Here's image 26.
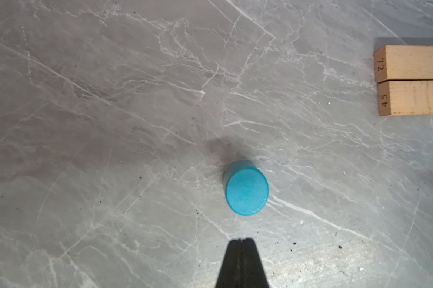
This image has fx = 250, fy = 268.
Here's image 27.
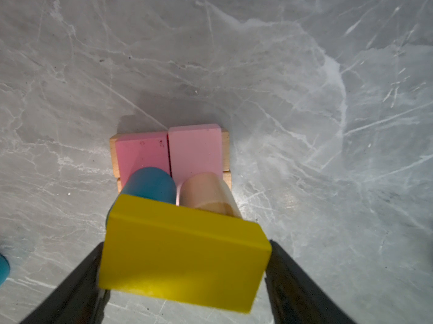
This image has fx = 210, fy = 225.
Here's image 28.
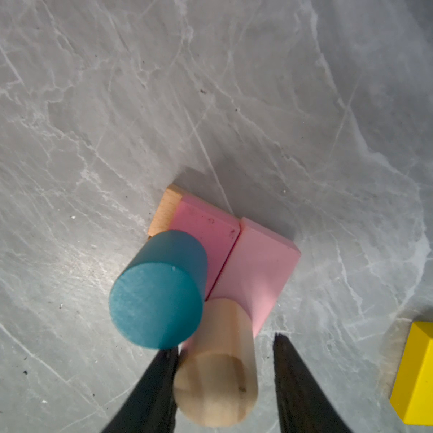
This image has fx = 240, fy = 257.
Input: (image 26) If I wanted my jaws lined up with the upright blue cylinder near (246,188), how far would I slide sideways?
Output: right 0.2 in
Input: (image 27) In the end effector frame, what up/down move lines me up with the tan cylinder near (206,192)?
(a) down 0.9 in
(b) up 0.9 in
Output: b
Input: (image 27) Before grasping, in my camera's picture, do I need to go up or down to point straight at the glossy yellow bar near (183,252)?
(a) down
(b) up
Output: b
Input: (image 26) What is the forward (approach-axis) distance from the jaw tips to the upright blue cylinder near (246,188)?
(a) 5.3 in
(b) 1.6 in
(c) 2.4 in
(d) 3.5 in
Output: c
